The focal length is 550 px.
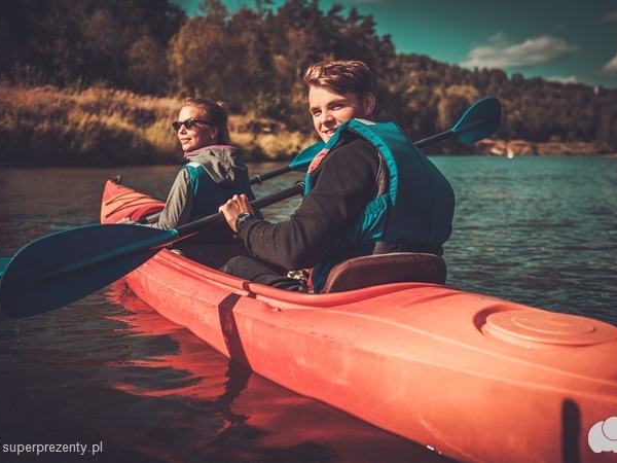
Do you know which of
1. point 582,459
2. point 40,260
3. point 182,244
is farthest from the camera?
point 182,244

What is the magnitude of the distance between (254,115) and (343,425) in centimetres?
2625

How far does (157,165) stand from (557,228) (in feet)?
44.3

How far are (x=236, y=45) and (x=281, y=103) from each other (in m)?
4.54

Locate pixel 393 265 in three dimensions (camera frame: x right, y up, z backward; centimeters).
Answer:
(35, -14, -228)

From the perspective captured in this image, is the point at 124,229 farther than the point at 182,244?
No

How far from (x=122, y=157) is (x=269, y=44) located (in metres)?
35.4

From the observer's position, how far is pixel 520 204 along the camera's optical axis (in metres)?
10.8

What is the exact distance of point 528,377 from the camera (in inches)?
67.3

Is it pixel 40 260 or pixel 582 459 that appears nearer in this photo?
pixel 582 459

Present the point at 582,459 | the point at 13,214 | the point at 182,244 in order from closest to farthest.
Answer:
the point at 582,459
the point at 182,244
the point at 13,214

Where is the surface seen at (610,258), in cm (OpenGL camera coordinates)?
(308, -28, -560)

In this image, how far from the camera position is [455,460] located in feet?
6.34

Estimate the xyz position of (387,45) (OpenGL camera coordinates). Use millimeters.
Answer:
(8935, 21078, -62520)

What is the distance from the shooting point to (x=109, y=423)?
2.25 meters

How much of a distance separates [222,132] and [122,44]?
28599 millimetres

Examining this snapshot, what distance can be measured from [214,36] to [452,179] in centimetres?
1545

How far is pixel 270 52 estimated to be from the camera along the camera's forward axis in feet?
155

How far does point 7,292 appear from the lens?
8.29 feet

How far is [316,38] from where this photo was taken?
48.4m

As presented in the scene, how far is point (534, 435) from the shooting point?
1.68 m

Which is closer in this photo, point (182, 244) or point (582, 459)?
point (582, 459)

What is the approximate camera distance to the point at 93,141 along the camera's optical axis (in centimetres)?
1604
